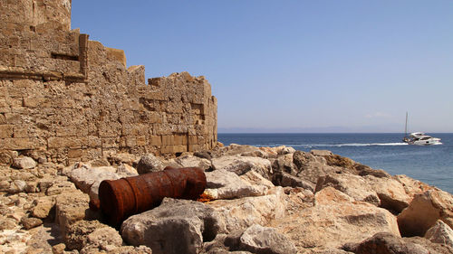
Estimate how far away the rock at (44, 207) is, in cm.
488.7
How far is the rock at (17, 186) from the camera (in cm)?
584.0
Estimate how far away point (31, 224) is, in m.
4.627
